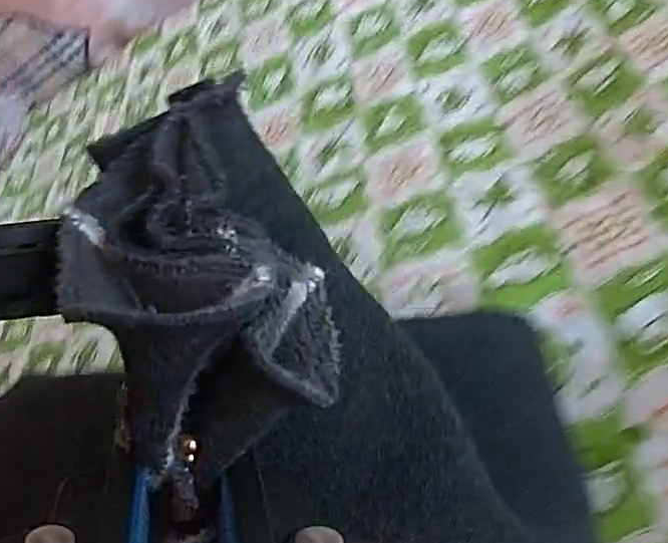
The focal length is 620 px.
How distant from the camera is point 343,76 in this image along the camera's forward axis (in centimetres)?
40.2

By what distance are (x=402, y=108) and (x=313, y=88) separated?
0.248 ft

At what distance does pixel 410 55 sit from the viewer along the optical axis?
0.38m

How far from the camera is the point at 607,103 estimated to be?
28.1 centimetres

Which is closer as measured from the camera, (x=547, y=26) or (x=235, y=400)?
(x=235, y=400)

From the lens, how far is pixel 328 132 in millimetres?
379

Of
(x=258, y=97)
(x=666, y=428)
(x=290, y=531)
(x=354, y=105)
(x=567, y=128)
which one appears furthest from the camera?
(x=258, y=97)

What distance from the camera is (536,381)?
0.20 meters

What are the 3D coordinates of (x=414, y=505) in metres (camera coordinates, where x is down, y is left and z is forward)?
(0.054, -0.021, 0.138)

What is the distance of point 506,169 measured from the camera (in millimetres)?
290

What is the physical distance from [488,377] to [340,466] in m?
0.08

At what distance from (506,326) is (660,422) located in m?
0.07

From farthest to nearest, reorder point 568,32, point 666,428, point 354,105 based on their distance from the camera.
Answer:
point 354,105 > point 568,32 > point 666,428

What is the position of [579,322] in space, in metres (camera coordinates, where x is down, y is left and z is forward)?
(0.018, -0.090, 0.211)

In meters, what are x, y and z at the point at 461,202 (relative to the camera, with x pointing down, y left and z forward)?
(-0.032, -0.061, 0.287)

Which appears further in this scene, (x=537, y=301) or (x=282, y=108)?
(x=282, y=108)

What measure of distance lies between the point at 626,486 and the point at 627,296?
0.225 ft

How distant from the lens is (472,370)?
0.21 meters

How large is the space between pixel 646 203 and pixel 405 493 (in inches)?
6.44

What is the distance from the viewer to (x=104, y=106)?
52.0cm

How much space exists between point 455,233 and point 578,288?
0.07m

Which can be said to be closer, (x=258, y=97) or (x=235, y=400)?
(x=235, y=400)

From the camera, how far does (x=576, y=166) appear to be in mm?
268
